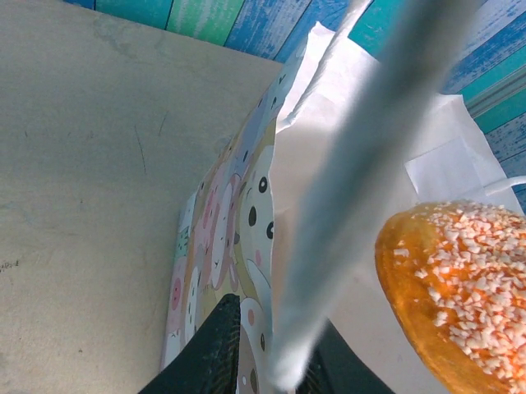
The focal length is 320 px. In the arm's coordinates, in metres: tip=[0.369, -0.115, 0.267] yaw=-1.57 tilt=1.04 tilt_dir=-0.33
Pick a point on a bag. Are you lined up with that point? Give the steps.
Bag: at (236, 225)
Going straight down, the gripper lands at: (254, 312)
Gap right in the picture: about 0.002 m
Gap up in the picture: about 0.039 m
Picture right, in the arm's axes = (cos(yaw), sin(yaw)) = (cos(-1.57), sin(-1.57)) = (0.001, -1.000)
Picture up, in the arm's axes = (-sin(yaw), cos(yaw)) = (1.000, 0.001)
Move = gap right * picture right + gap up * picture up = 0.002 * (0.001, -1.000) + 0.039 * (1.000, 0.001) = (0.039, -0.002) m
Goal = tip + move = (0.369, -0.115) + (0.039, -0.002) = (0.408, -0.117) m
Length of the move = sqrt(0.039^2 + (-0.002)^2) = 0.039 m
Lined up (within 0.02 m)? 0.039 >= 0.02, so no
